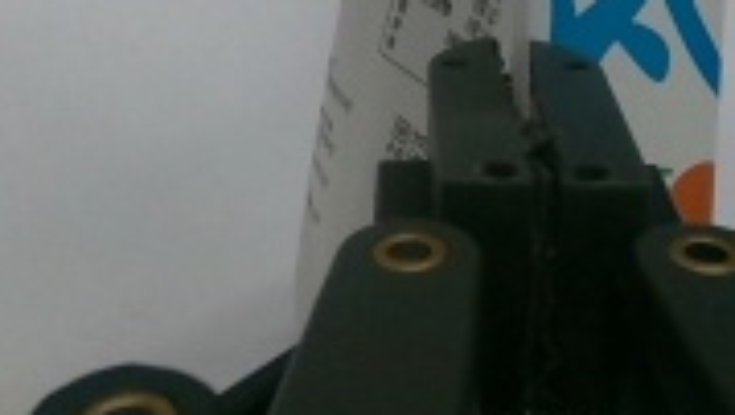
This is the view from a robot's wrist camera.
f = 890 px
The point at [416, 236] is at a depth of 80mm.
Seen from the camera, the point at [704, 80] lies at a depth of 121mm.
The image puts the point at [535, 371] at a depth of 89mm.
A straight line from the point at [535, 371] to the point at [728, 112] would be 162mm long.
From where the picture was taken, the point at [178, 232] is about 200mm away.
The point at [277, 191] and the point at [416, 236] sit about 128mm from each other.
